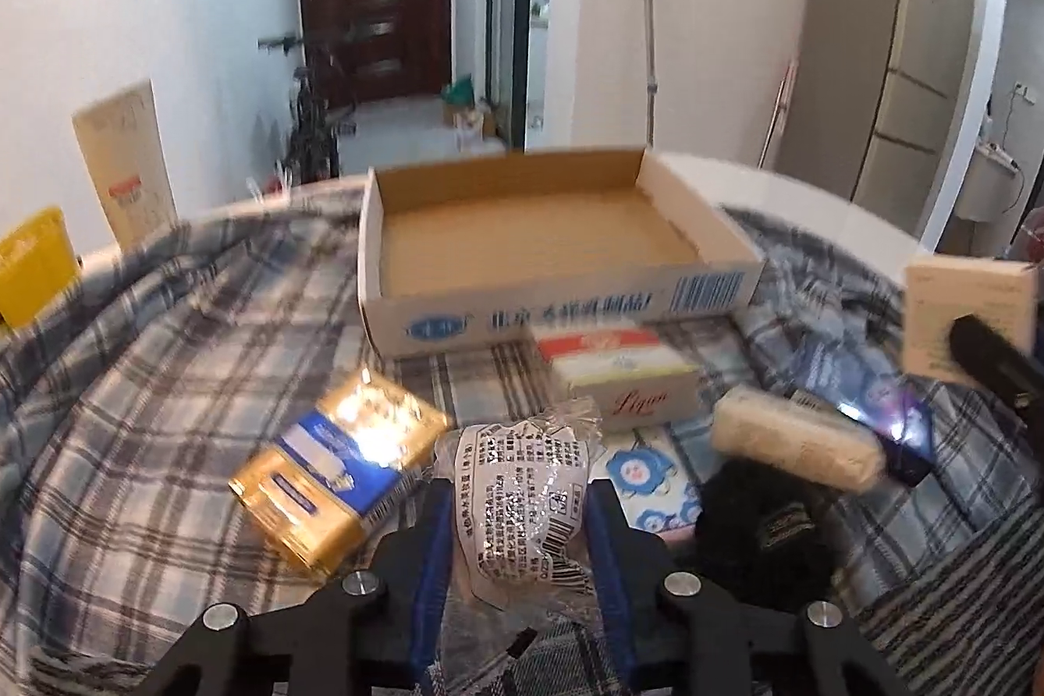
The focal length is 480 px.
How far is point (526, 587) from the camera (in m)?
0.10
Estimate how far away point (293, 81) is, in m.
2.64
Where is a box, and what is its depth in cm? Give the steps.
Location: (640, 381)
Endpoints: (551, 379), (697, 366)
Apparent size = √((697 − 551)² + (379 − 366)²) = 147 px
Actual size ≈ 6.0 cm
Depth = focal length × actual size / apparent size = 480 × 6.0 / 147 = 19.6 cm
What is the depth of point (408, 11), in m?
2.99
